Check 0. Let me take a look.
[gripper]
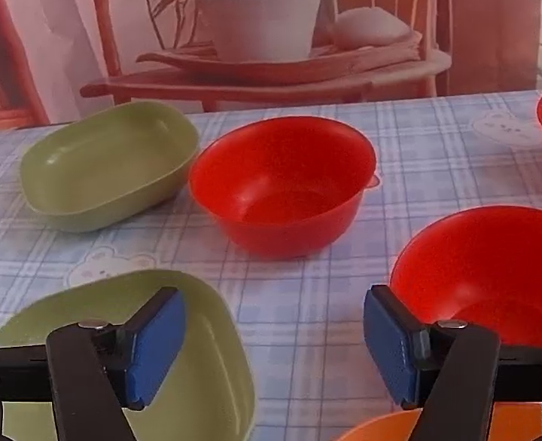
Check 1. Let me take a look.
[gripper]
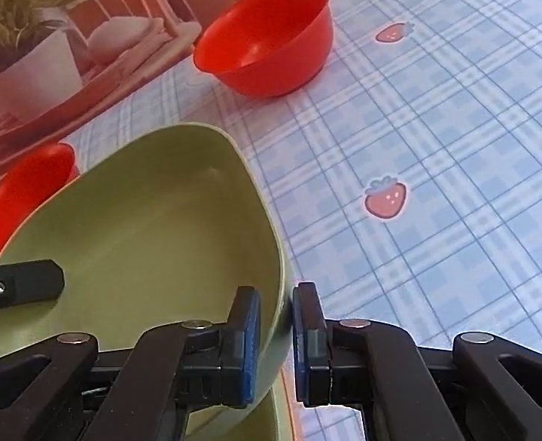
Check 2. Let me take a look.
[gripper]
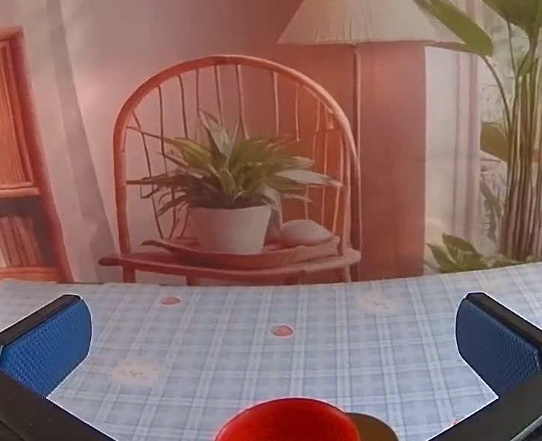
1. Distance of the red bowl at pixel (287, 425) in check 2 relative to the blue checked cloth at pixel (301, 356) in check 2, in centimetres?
About 18.8 centimeters apart.
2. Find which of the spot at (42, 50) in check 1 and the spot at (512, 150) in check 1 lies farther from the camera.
The spot at (42, 50) in check 1 is the farther one.
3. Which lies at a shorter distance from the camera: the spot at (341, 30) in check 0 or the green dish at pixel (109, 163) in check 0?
Going with the green dish at pixel (109, 163) in check 0.
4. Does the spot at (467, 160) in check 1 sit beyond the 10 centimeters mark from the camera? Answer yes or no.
yes
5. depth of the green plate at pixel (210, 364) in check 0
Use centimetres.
That's 27.8 centimeters.
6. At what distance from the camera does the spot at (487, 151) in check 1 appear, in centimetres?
28.7 centimeters from the camera.
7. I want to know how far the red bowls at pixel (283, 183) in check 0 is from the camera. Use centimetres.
It's about 39.3 centimeters away.
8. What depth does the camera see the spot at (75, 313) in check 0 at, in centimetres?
I'd say 31.0 centimeters.
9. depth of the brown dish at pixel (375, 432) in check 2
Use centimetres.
About 44.9 centimeters.
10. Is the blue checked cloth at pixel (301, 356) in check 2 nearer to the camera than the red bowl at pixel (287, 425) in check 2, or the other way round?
The red bowl is the nearer one.
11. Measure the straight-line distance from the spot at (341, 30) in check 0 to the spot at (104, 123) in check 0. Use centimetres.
My estimate is 28.9 centimeters.
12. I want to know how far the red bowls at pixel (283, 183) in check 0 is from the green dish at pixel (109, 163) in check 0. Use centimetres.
My estimate is 16.3 centimeters.
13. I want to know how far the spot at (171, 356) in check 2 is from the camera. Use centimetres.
It's about 66.8 centimeters away.
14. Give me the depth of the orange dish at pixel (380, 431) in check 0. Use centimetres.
Roughly 22.2 centimeters.
